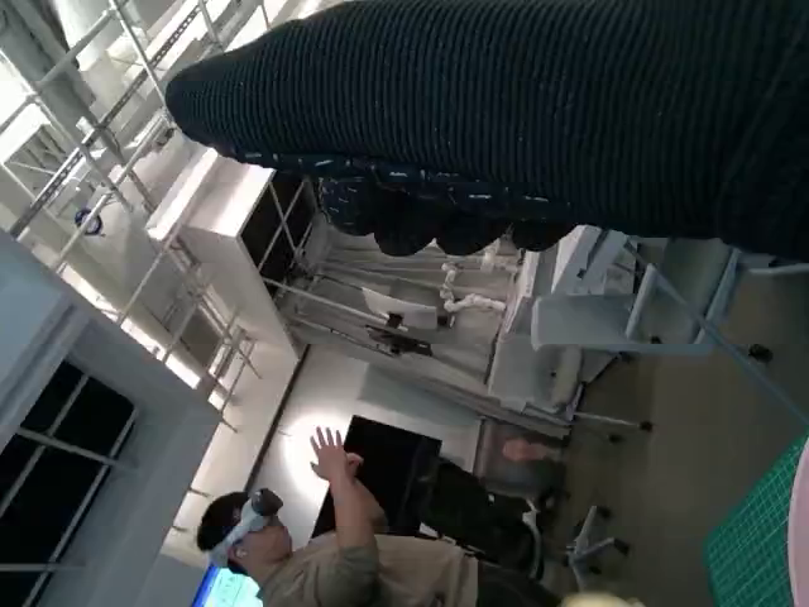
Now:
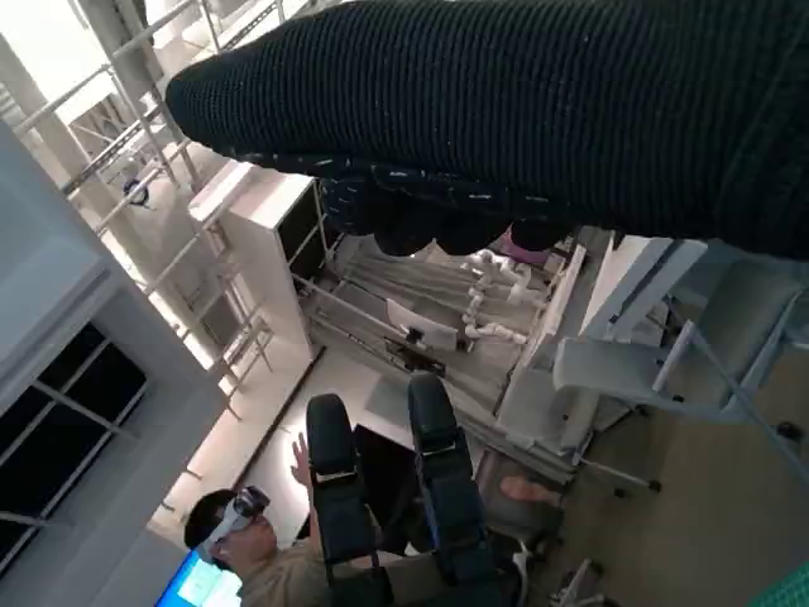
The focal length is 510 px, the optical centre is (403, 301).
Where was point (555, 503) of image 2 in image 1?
[556, 459]
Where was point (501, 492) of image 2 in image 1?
[503, 457]
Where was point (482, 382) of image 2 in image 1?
[468, 354]
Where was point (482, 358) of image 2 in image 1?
[464, 331]
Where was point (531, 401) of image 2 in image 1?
[518, 365]
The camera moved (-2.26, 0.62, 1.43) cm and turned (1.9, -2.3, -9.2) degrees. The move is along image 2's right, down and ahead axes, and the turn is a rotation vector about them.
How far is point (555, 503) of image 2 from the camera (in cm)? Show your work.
Match in image 1: (556, 459)
Lens distortion: small
Without the rotation = (556, 459) rotated by (-1.9, 2.3, 9.2) degrees = (551, 504)
Shift in x = 551 − 555 = -4 px, too small to triangulate
Depth by eye ≈ 410.8 cm
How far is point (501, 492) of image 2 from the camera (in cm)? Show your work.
Match in image 1: (503, 457)
Lens distortion: small
Without the rotation = (503, 457) rotated by (-1.9, 2.3, 9.2) degrees = (497, 493)
Shift in x = 497 − 501 = -4 px, too small to triangulate
Depth by eye ≈ 424.2 cm
